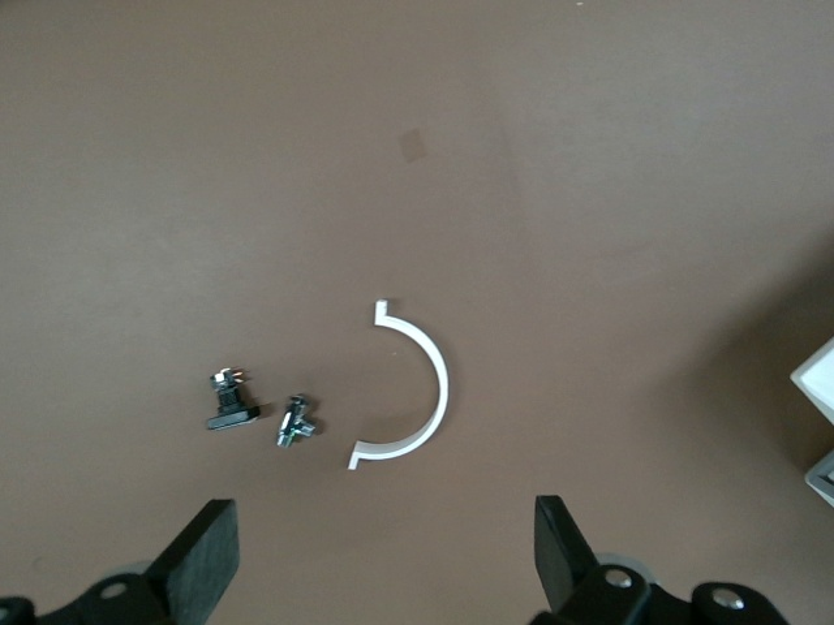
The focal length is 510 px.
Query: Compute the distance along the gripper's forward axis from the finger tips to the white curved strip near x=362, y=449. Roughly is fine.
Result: 0.39 metres
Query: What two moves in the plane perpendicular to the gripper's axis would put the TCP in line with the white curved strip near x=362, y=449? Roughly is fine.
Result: 0.05 metres left; 0.12 metres down
